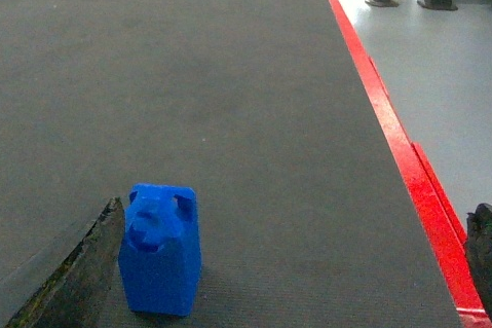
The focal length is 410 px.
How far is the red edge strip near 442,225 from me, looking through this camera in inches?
Approximately 14.8 inches.

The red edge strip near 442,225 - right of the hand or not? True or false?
True.

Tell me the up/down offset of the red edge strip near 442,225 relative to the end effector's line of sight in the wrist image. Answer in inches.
8.5 inches down.

